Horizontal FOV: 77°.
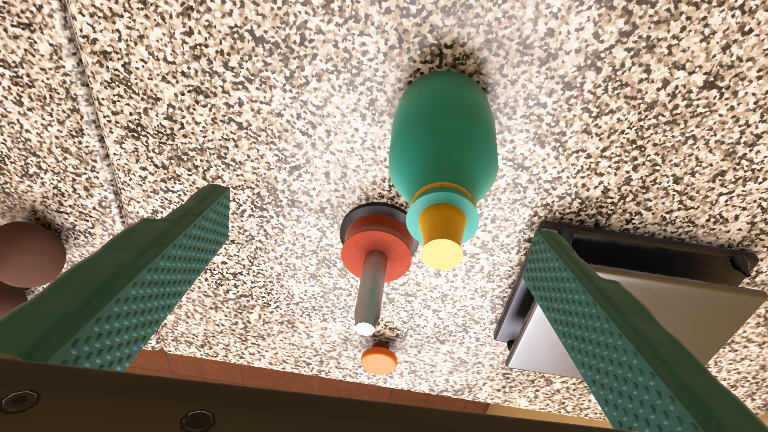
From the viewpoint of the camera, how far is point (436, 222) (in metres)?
0.376

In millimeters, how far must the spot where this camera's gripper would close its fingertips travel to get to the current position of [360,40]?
353

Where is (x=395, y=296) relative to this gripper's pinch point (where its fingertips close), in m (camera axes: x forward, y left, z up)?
(0.536, -0.019, -0.115)

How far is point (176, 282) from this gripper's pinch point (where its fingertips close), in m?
0.086

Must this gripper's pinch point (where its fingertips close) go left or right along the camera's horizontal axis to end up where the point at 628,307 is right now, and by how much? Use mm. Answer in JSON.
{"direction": "right", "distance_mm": 74}

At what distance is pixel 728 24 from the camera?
461mm

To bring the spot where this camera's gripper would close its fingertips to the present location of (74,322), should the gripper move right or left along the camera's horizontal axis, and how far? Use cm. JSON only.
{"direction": "left", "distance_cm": 6.4}

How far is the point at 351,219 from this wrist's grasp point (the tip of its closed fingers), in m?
0.438

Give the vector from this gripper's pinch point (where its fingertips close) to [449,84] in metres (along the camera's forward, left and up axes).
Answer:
(0.273, -0.066, 0.138)

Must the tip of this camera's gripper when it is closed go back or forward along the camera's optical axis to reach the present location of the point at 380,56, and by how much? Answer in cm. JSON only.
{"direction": "forward", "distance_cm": 30.5}

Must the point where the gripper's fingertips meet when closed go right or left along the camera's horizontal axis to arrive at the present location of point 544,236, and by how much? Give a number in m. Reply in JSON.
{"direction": "right", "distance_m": 0.067}

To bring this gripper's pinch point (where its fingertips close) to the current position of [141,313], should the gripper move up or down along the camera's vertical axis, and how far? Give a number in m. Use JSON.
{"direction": "down", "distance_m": 0.018}

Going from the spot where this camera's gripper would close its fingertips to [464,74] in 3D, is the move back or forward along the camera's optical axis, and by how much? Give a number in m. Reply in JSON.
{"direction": "forward", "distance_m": 0.308}

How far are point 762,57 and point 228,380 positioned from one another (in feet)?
8.874

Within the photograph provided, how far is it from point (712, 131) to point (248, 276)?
63.5 cm

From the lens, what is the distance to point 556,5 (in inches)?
18.32

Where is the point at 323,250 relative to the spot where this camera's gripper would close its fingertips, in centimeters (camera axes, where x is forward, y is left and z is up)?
(49.0, 8.6, -4.2)

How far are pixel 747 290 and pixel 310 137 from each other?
0.551 metres

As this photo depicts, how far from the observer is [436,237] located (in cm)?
36.3

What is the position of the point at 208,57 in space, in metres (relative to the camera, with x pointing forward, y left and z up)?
(0.533, 0.192, 0.174)
